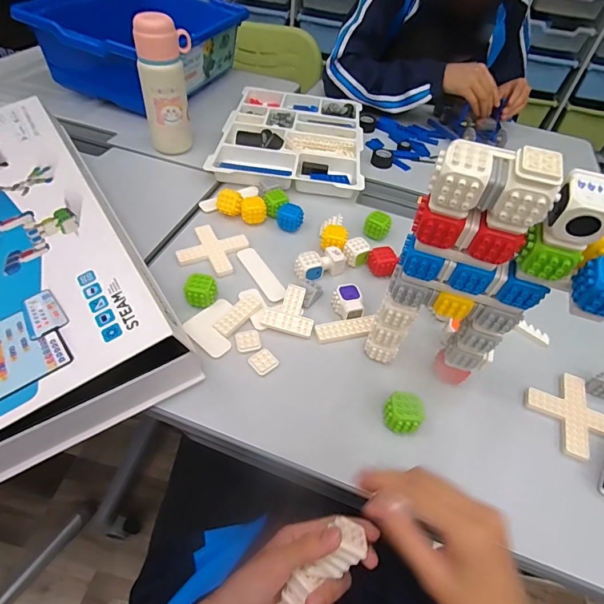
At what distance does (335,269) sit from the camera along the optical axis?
0.562m

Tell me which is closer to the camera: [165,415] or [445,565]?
[445,565]

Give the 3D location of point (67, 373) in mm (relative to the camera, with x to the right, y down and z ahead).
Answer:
(-198, 60, 338)

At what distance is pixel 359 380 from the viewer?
1.513ft

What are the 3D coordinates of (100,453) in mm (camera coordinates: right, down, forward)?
(-482, 361, 956)

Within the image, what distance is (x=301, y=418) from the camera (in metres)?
0.439

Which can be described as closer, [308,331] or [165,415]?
[165,415]

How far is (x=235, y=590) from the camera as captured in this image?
318 millimetres

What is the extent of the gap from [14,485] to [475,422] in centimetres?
96.5

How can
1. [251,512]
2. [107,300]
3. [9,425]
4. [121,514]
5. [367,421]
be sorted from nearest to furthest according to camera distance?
[9,425], [107,300], [367,421], [251,512], [121,514]

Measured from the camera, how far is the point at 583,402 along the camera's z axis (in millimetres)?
456

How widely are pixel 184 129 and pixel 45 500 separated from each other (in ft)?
2.786

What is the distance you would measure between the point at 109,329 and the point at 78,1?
843 millimetres

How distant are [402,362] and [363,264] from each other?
165mm

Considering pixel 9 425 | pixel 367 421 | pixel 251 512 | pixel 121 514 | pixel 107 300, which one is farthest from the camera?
pixel 121 514

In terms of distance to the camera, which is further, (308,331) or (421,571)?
(308,331)

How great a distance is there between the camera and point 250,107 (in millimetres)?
852

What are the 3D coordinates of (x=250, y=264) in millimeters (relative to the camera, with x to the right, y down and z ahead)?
(-73, -54, 565)

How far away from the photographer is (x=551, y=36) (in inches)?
73.37

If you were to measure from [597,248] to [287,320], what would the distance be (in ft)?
1.030

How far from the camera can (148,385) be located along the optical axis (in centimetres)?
41.5

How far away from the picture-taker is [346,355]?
477 millimetres

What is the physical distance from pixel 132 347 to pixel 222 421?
131mm
